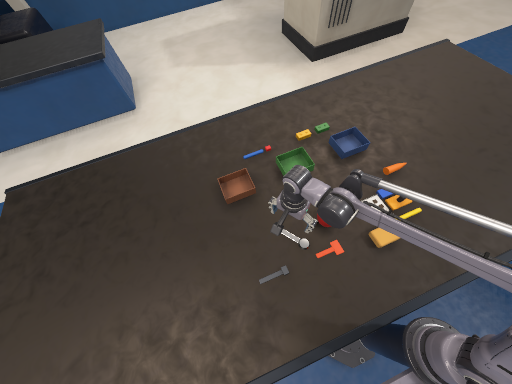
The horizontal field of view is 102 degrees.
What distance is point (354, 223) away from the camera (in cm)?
77.7

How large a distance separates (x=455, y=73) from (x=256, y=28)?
3.175 meters

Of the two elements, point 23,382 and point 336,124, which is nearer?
point 23,382

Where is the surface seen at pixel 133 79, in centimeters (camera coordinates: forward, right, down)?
(293.4, -172.9, -158.8)

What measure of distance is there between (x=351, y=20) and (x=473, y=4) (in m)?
2.347

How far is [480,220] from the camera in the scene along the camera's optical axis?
276mm

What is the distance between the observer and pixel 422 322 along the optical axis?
581 millimetres

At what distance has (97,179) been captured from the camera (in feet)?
3.234

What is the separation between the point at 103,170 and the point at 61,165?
1.831 meters

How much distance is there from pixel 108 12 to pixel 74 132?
2647 mm

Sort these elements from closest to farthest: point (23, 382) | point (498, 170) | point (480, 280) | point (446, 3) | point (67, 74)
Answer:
point (23, 382) → point (498, 170) → point (480, 280) → point (67, 74) → point (446, 3)

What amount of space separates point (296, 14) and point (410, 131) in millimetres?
2706

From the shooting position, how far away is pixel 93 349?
2.135 ft

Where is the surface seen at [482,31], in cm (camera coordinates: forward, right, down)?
(278.8, 303.8, -215.3)

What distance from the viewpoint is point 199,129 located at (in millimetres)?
1094

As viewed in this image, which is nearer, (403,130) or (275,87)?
(403,130)

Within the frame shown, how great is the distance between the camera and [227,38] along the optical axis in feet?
10.759

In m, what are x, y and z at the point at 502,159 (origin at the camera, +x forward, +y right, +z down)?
(0.856, 1.015, -0.134)

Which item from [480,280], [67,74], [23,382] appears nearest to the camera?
[23,382]

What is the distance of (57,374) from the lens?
0.627 meters

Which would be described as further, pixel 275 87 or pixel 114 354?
pixel 275 87

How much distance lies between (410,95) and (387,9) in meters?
2.473

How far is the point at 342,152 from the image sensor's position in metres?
0.897
